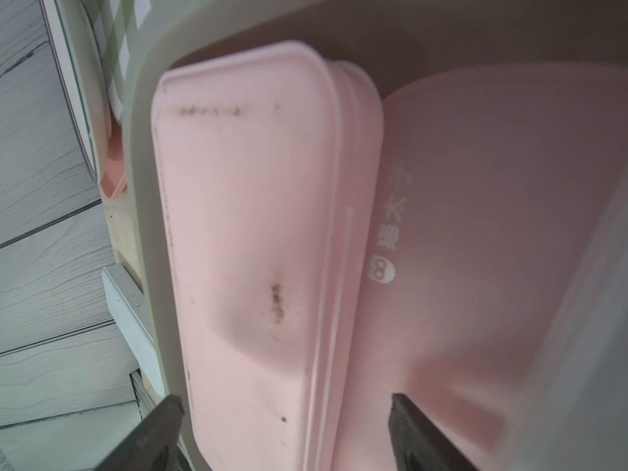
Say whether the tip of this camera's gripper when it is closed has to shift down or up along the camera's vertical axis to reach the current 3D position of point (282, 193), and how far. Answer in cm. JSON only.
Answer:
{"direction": "up", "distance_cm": 6.5}

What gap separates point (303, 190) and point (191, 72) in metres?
0.051

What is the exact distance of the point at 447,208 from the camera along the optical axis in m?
0.084

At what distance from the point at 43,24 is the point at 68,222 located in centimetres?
25.9

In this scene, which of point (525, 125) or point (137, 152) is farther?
point (137, 152)

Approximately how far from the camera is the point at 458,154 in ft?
0.263

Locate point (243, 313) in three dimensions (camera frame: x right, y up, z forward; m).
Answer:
(-0.025, -0.026, 0.090)

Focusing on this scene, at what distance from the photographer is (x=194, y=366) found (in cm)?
12.3

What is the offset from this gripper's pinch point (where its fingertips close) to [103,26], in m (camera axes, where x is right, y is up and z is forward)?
(-0.164, 0.215, 0.115)

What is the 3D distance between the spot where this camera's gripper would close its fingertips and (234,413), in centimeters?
3.9

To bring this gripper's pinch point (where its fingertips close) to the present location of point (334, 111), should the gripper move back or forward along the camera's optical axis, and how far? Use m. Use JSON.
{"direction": "back", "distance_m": 0.032}

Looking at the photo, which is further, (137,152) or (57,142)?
(57,142)

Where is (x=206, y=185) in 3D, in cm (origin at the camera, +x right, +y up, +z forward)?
(-3.5, 1.5, 8.4)

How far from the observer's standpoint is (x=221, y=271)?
0.298 ft

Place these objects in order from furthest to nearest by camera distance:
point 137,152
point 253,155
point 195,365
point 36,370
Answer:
point 36,370
point 195,365
point 137,152
point 253,155

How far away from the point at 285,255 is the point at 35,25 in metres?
0.514

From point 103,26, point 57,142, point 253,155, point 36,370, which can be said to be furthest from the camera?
point 36,370

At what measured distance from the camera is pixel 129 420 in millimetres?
591

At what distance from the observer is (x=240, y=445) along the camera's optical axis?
11.8 centimetres

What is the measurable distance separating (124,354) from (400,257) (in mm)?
678

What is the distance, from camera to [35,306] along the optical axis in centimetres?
40.7

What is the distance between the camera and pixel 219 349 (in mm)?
105

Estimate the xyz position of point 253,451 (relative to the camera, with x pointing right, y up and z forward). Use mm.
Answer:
(-28, -91, 112)

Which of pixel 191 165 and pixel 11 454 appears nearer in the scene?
pixel 191 165

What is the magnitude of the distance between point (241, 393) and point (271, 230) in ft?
0.236

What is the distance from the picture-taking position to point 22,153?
0.351m
